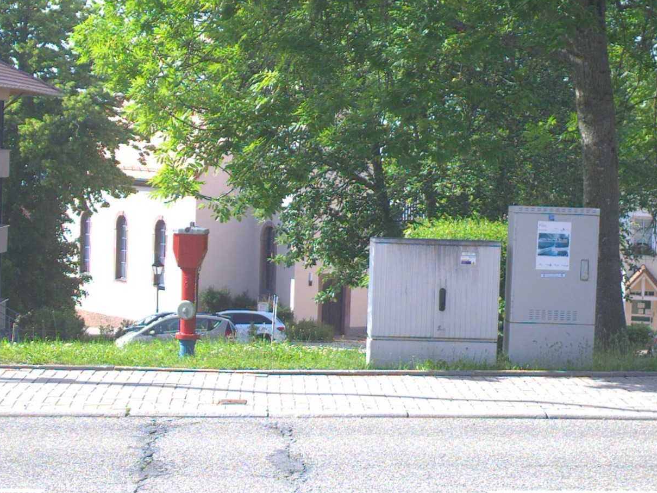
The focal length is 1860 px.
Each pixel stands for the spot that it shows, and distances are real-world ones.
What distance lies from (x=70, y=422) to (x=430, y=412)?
2583 mm

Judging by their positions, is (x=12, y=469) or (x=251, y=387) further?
(x=251, y=387)

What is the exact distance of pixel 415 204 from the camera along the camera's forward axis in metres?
27.9

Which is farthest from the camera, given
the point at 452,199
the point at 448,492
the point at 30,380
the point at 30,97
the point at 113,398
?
the point at 30,97

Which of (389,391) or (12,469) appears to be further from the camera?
(389,391)

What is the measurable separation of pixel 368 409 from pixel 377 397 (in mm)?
580

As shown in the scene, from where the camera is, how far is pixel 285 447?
11859mm

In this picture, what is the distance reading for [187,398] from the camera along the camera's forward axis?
14.1 metres

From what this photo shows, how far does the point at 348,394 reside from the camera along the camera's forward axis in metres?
14.5

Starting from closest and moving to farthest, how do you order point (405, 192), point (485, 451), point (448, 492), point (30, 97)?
point (448, 492), point (485, 451), point (405, 192), point (30, 97)

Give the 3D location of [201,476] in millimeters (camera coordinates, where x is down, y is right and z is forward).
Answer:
(1316, -733, 10713)

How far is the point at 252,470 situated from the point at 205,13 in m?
7.32

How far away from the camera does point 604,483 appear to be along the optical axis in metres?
10.5

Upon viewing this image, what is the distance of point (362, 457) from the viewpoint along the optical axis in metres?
11.4

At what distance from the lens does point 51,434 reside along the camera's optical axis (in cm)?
1244

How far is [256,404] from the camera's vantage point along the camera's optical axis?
45.6ft

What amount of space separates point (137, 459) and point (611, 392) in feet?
16.3

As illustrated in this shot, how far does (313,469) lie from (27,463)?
171 cm

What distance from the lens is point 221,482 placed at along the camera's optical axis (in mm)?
10358

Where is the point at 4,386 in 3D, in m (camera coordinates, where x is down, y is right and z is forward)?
(1.09, -2.55, 14.60)

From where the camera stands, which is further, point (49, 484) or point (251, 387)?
point (251, 387)

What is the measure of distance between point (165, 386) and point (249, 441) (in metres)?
2.73

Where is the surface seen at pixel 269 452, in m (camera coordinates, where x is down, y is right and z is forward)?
(1.28, -0.37, 11.63)
